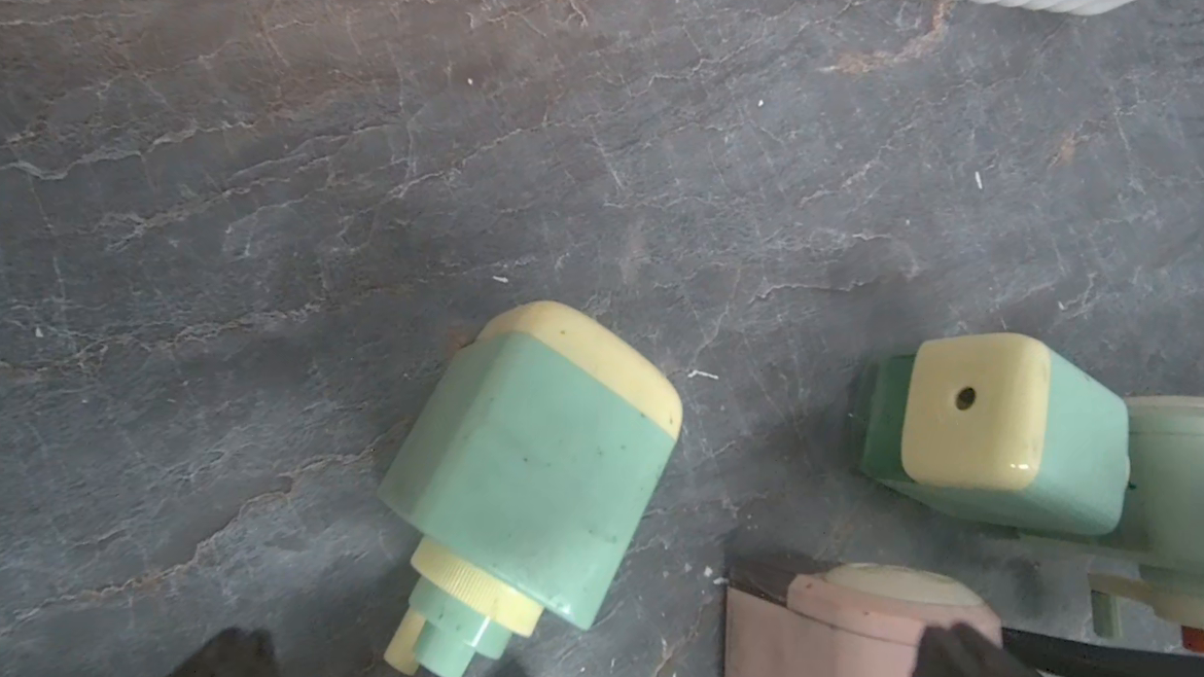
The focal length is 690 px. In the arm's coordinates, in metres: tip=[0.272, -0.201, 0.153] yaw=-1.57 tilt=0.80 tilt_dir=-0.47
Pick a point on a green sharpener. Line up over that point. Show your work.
Green sharpener: pixel (538, 466)
Going straight down, the gripper lands at: (457, 567)
Gap right in the image ≈ 0.017 m
Gap up in the image ≈ 0.021 m
Image right, in the arm's axes = (cos(yaw), sin(yaw)) = (cos(-1.57), sin(-1.57)) = (0.001, -1.000)
Image up, in the arm's axes = (-sin(yaw), cos(yaw)) = (1.000, 0.001)
Move = gap right * image right + gap up * image up = 0.017 * (0.001, -1.000) + 0.021 * (1.000, 0.001) = (0.021, -0.017) m
New position = tip + move = (0.272, -0.201) + (0.021, -0.017) = (0.293, -0.218) m
Length of the move = sqrt(0.021^2 + (-0.017)^2) = 0.027 m
Lined up already (within 0.02 m)? 0.027 >= 0.02, so no
